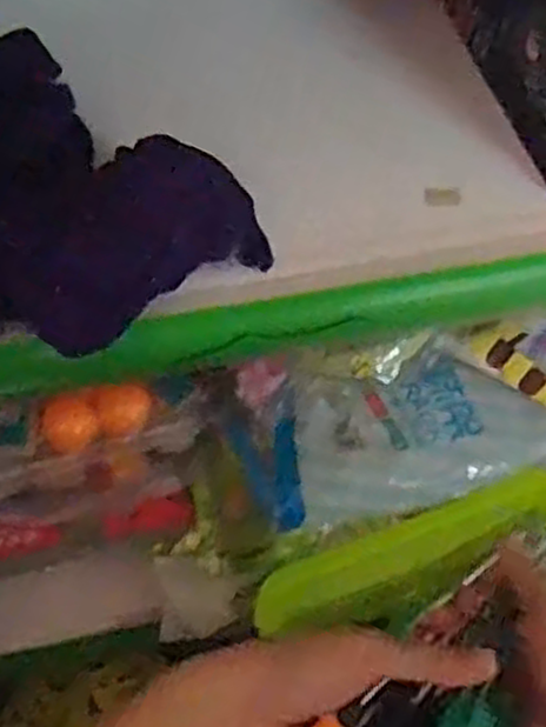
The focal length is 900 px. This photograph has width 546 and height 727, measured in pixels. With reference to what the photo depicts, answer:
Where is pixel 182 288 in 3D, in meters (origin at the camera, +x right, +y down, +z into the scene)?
(-0.045, -0.038, 0.446)

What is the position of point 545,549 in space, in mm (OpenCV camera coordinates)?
(139, 96, 484)

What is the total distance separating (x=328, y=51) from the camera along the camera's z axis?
0.57 m

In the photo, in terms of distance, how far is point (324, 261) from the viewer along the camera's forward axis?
49.2 centimetres

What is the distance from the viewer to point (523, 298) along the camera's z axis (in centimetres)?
54.2

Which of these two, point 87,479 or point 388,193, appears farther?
point 87,479

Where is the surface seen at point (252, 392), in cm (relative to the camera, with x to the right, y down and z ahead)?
(-1.4, 1.9, 59.6)

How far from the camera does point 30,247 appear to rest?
435 millimetres

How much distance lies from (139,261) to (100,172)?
52mm

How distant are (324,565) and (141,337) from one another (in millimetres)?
254

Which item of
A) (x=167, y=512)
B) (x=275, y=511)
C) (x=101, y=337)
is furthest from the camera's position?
(x=167, y=512)

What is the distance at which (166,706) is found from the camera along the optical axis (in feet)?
1.30

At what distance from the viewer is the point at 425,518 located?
0.63 m

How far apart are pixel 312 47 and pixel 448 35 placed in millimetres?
85

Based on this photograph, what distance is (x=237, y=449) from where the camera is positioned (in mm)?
625

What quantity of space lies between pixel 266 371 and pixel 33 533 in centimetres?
21.2

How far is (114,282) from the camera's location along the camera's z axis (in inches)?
16.80

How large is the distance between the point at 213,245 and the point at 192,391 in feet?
0.58

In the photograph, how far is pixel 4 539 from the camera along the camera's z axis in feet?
2.10

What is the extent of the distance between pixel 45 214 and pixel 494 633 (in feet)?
0.97

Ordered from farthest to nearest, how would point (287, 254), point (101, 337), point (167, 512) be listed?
point (167, 512) > point (287, 254) > point (101, 337)

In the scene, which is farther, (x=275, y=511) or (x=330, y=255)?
(x=275, y=511)
